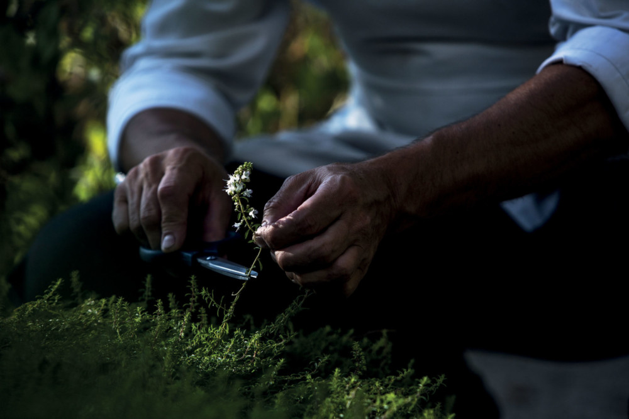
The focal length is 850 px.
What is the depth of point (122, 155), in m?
0.905
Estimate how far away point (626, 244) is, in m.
0.788
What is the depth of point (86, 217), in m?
0.808
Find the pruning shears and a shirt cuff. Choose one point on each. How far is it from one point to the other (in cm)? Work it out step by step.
Pruning shears: at (201, 258), depth ~ 67.7 cm
Shirt cuff: at (170, 97), depth ~ 91.0 cm
Difference in the image plane ~ 17.1 cm
Depth difference = 91.0 - 67.7 = 23.3 cm
Total distance = sqrt(difference in the image plane**2 + depth difference**2) = sqrt(17.1**2 + 23.3**2) = 28.9 cm
